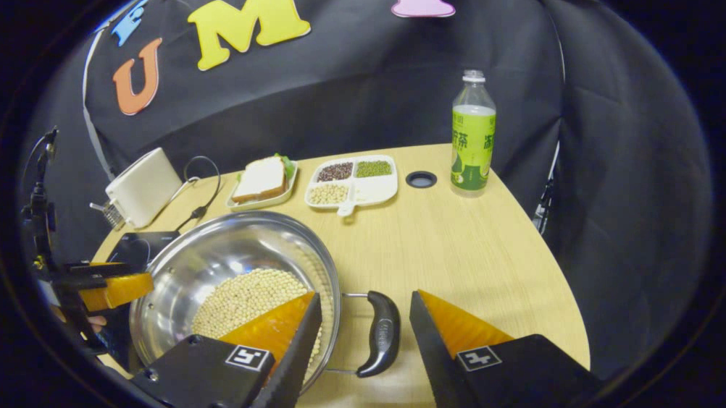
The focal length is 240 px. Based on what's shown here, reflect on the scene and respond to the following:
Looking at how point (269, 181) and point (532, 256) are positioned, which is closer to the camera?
point (532, 256)

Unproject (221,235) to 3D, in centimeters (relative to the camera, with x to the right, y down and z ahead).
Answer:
(-18.4, 4.6, 25.9)

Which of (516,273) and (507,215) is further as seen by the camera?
(507,215)

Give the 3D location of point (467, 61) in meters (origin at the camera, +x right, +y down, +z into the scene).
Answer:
(0.278, -0.432, 0.463)

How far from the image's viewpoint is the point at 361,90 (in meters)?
0.54

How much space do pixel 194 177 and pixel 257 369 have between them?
2.439ft

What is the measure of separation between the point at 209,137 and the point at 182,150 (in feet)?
0.45

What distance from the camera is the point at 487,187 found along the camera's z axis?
337 millimetres

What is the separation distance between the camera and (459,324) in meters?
0.09

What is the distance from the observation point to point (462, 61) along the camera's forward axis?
1.524ft

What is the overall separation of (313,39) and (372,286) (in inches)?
24.91

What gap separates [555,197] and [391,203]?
2.202 feet

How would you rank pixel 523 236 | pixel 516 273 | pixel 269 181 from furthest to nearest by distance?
pixel 269 181
pixel 523 236
pixel 516 273

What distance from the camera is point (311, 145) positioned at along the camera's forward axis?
638 millimetres

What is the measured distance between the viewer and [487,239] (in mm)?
257

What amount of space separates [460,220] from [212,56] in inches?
30.78

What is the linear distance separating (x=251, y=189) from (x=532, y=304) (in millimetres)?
475

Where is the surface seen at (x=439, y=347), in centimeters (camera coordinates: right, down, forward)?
(3.5, 7.5, 8.3)

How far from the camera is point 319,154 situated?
25.90 inches

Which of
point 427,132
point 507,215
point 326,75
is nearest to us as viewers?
point 507,215

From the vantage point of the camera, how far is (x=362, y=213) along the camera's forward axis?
0.35 metres

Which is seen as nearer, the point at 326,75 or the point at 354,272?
the point at 354,272

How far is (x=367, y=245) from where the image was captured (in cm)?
29.1
